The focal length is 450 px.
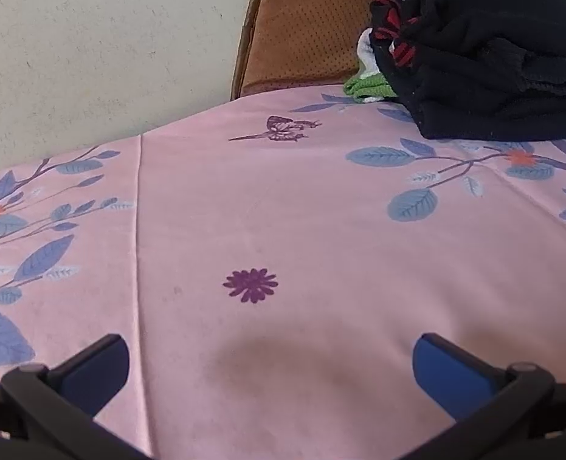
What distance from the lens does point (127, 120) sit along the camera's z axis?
0.445m

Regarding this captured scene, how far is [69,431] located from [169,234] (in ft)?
0.703

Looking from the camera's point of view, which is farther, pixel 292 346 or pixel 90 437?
pixel 292 346

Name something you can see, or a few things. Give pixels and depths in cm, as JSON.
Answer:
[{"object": "pink floral sheet", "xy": [296, 211], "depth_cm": 27.8}, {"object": "brown cushion", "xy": [307, 10], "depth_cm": 43.3}]

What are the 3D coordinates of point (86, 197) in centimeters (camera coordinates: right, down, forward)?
(-15.8, -2.6, 33.9)

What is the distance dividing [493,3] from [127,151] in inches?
14.56

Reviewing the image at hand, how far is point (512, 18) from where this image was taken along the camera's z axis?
29.6 cm

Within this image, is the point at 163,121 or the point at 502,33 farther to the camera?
the point at 163,121

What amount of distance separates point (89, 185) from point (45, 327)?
181 millimetres

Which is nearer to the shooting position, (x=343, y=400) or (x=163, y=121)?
(x=343, y=400)

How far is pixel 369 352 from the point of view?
0.592 ft

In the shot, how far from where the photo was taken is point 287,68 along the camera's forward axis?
45.9 centimetres

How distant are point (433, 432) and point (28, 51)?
17.94 inches

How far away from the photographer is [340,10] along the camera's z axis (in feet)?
1.446

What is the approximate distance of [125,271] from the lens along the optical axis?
24.4 centimetres

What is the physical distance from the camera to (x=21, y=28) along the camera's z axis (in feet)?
1.167

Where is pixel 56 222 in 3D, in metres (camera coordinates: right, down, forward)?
(-0.170, -0.006, 0.309)

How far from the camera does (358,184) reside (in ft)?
0.969
